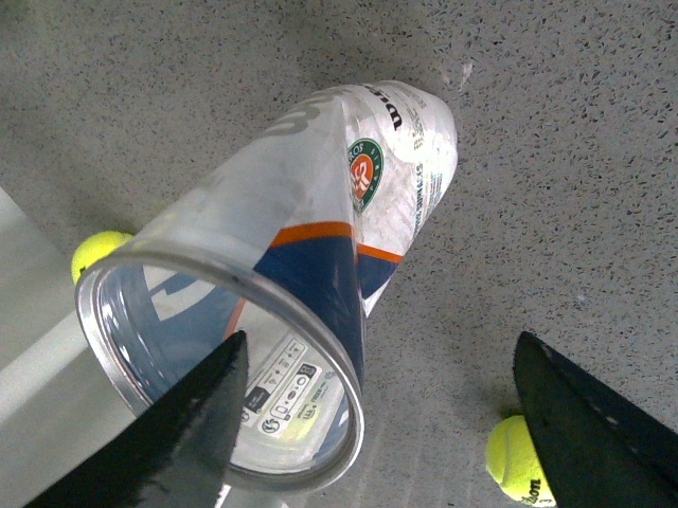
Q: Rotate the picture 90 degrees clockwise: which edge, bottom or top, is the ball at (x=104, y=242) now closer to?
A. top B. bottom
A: A
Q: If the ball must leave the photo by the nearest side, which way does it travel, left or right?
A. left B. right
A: A
